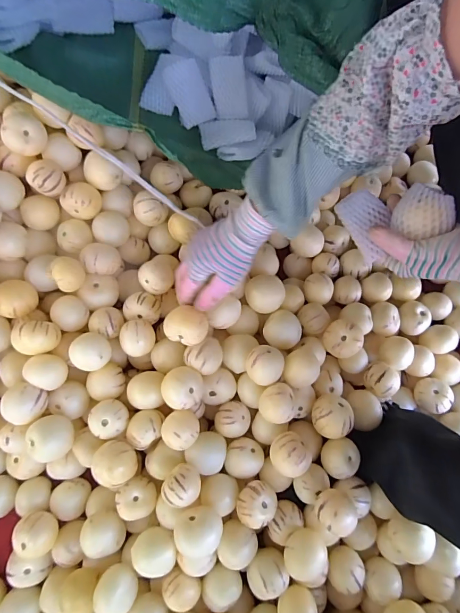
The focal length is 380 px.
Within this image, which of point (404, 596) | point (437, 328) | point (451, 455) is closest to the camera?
point (451, 455)

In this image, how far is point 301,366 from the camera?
491 millimetres

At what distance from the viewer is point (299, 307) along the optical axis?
54.9 centimetres

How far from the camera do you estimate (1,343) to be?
0.526 metres

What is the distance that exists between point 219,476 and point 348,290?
319 mm

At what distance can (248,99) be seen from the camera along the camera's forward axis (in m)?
0.577

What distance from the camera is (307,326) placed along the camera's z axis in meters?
0.543

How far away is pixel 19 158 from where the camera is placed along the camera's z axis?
513 mm

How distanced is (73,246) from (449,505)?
0.544m

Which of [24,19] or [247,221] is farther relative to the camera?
[24,19]

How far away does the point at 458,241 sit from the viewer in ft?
1.234

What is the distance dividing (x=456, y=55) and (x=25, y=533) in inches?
25.74

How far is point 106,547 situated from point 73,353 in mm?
243

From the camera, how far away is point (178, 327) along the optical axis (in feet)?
1.557

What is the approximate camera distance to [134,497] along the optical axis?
49.0 cm

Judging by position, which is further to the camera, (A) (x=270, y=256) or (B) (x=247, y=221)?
(A) (x=270, y=256)

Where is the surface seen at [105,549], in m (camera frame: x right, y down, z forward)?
(-0.151, 0.299, 0.495)

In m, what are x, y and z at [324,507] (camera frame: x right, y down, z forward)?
(0.111, 0.232, 0.442)

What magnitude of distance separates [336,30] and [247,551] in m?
0.644

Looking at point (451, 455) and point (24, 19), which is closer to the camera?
point (451, 455)

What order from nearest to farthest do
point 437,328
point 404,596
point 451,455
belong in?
1. point 451,455
2. point 404,596
3. point 437,328

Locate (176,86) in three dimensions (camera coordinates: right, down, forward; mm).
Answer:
(-76, -317, 535)

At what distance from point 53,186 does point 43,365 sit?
234 mm
